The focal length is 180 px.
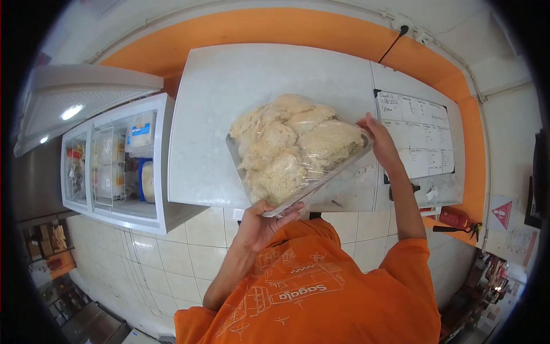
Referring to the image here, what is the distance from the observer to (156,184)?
64.0 cm

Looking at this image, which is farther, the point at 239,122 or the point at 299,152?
the point at 239,122

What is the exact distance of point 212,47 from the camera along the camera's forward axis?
0.57 metres

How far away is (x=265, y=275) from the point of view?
286 millimetres

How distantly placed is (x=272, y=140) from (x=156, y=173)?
23.08 inches

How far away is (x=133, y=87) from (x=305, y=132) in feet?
2.27

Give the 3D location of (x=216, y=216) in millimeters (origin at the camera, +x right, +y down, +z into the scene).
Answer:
(-518, 359, 1378)

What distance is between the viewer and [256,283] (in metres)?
0.27

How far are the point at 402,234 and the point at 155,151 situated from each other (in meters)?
0.94

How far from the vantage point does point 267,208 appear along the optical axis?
314mm

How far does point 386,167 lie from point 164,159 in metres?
0.79

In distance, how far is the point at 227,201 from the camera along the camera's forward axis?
603 millimetres

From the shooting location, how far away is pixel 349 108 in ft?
2.00

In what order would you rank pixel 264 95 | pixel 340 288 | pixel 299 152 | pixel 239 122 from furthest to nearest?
1. pixel 264 95
2. pixel 239 122
3. pixel 299 152
4. pixel 340 288

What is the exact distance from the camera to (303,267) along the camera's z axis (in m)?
0.32

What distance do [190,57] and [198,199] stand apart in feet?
1.99

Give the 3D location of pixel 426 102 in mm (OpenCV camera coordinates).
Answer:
(774, -368, 618)

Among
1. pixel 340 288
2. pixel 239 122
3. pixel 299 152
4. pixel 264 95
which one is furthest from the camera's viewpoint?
pixel 264 95

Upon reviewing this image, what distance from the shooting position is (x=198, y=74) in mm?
579

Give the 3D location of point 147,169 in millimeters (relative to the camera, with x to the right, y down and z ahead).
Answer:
(-857, -21, 912)

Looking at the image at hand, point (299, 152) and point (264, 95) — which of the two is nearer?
point (299, 152)

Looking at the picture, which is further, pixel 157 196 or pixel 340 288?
pixel 157 196

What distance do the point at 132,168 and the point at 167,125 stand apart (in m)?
0.74
